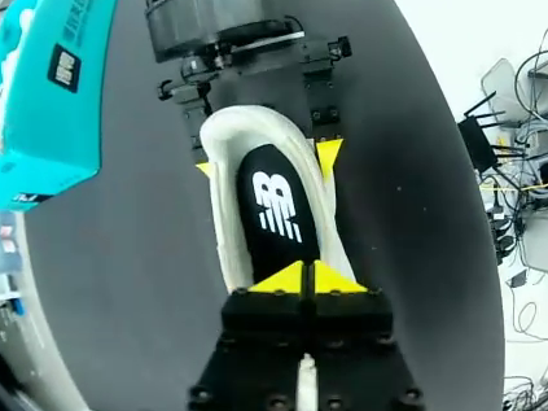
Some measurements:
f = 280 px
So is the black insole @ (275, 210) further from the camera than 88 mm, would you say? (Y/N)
Y
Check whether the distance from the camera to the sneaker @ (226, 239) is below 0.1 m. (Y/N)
N
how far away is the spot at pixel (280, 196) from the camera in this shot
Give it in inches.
Around 8.3 in
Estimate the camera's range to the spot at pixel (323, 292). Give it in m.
Around 0.094 m
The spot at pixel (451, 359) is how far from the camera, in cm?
Around 21.2 cm
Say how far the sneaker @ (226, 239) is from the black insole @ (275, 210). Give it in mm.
Around 45 mm
